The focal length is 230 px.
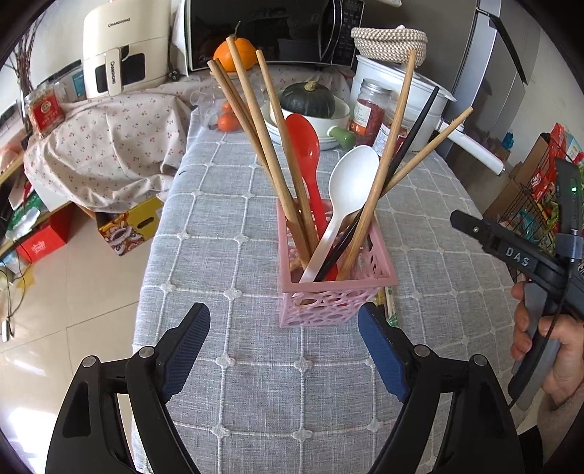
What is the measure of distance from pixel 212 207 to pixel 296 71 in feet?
1.68

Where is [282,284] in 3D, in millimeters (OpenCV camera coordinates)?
(-2, 22, 127)

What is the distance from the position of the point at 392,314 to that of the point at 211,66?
27.6 cm

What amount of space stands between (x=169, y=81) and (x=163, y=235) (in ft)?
1.48

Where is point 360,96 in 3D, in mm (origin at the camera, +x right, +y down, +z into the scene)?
(134, -269, 320)

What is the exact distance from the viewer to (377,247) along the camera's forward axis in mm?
153

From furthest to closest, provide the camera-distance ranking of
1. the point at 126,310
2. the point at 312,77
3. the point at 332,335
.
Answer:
the point at 312,77, the point at 126,310, the point at 332,335

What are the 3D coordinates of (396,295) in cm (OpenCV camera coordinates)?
(13.1, 5.8, 23.8)

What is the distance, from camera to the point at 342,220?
16.4 centimetres

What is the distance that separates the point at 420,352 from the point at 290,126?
155mm

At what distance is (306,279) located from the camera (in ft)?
0.59

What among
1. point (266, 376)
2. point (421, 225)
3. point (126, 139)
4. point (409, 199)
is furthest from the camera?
point (126, 139)

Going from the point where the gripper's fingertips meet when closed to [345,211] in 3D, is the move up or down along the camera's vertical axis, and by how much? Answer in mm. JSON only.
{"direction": "up", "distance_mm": 61}

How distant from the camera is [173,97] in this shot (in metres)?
0.38

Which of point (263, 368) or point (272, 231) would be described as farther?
point (272, 231)

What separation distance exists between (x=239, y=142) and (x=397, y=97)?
322 millimetres

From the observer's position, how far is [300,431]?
0.15 m

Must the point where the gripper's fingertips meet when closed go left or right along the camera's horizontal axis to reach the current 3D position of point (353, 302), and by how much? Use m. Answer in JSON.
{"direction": "right", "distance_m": 0.053}

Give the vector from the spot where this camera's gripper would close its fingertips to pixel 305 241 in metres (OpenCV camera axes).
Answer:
(0.015, -0.038, 0.041)

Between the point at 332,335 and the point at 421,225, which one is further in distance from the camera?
the point at 421,225

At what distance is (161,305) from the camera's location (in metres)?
0.20

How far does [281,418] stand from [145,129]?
1.928 feet

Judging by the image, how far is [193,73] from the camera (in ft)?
1.21

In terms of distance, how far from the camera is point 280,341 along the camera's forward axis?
0.20 m

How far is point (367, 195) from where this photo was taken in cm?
15.6

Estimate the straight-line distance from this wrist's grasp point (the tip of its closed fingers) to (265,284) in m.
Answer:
0.11

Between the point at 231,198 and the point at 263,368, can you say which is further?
the point at 231,198
